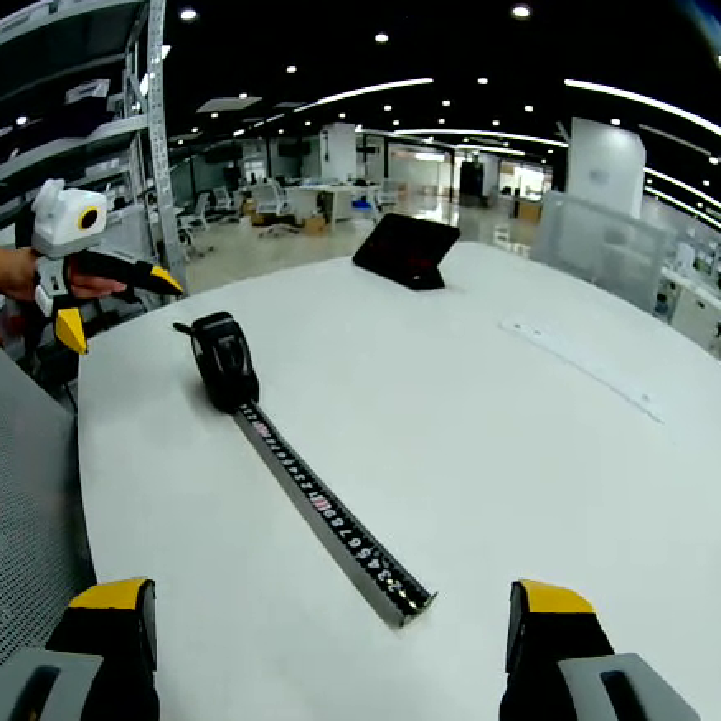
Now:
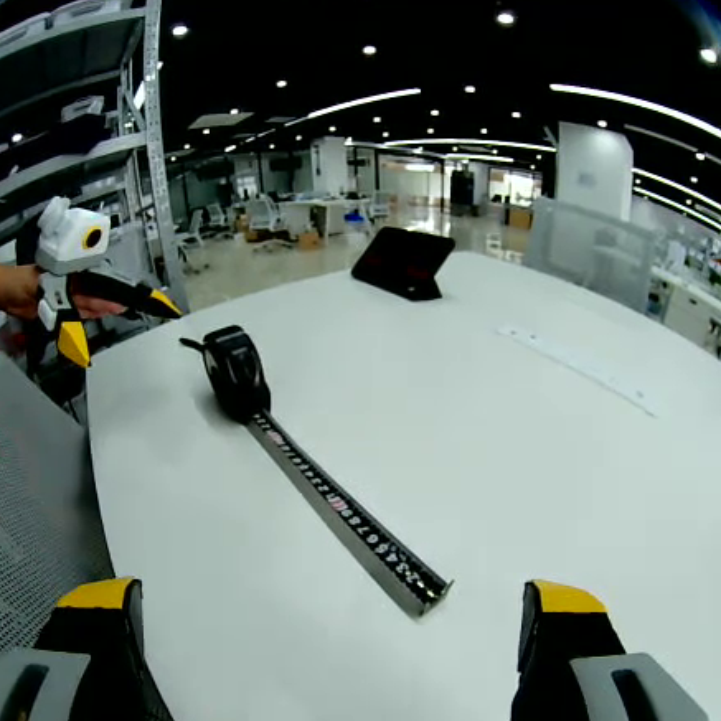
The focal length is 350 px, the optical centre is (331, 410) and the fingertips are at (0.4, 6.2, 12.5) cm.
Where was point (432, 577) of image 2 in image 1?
[415, 586]
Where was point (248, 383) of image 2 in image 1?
[235, 372]
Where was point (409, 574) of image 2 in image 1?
[391, 583]
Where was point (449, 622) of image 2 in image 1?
[432, 635]
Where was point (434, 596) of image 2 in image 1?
[416, 608]
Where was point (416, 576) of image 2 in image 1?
[398, 585]
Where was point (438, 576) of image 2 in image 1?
[421, 586]
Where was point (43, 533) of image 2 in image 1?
[27, 525]
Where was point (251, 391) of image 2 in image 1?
[239, 381]
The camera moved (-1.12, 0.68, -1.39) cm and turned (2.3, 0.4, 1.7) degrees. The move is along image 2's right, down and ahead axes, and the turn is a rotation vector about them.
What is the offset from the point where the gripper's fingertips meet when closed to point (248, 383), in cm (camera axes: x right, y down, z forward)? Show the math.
In image 1: (235, 372)
Lens distortion: small
Corrected for the turn = (235, 372) rotated by (-2.3, -0.4, -1.7) degrees = (232, 389)
Shift in x = 232 - 248 = -16 px
Pixels from centre = 232 - 331 = -99 px
Depth = (focal length × move right - pixels from centre × move ahead) / shift = (350 × (-1.12) - (-99) × (-1.39)) / (-16) = (-392 - 137.61) / (-16) = -529.61 / (-16) = 33.1 cm
Right of the camera ≈ -8.1 cm
Down from the camera ≈ -2.6 cm
From the fingertips = (right, down, depth) - fingertips = (-8.1, -2.6, 33.1) - (0.4, 6.2, 12.5) = (-8.5, -8.8, 20.6) cm
Between the fingers? no
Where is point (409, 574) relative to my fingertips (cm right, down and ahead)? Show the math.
In image 1: (391, 583)
Lens distortion: large, but it has little effect on this depth
Corrected for the turn = (391, 583) rotated by (-2.3, -0.4, -1.7) degrees = (395, 599)
Shift in y = 599 - 574 = 25 px
Pixels from centre = 599 - 410 = 189 px
Depth = (focal length × move down - pixels from centre × move ahead) / shift = (350 × 0.68 - 189 × (-1.39)) / 25 = (238 - (-262.71)) / 25 = 500.71 / 25 = 20.0 cm
Right of the camera ≈ 4.9 cm
Down from the camera ≈ 10.4 cm
From the fingertips = (right, down, depth) - fingertips = (4.9, 10.4, 20.0) - (0.4, 6.2, 12.5) = (4.5, 4.2, 7.5) cm
Between the fingers? no
